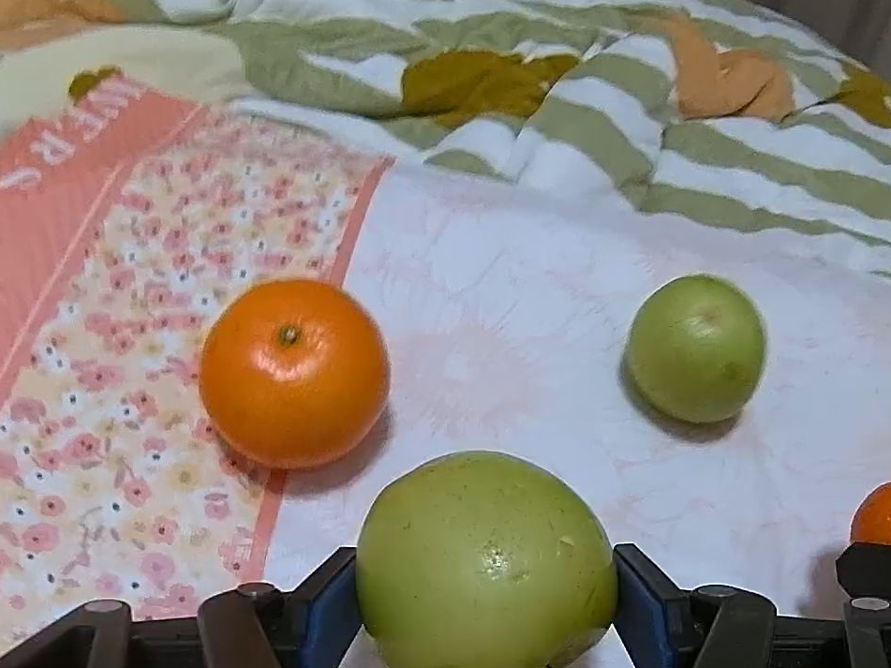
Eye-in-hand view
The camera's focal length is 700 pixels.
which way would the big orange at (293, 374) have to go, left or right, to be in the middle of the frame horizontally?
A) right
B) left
A)
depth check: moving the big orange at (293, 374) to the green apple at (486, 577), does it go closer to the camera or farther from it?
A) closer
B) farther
A)
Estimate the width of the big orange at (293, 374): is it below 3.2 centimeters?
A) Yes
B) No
B)
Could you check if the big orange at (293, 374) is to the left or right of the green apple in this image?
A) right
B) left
B)
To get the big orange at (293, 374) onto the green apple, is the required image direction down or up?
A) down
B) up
A)
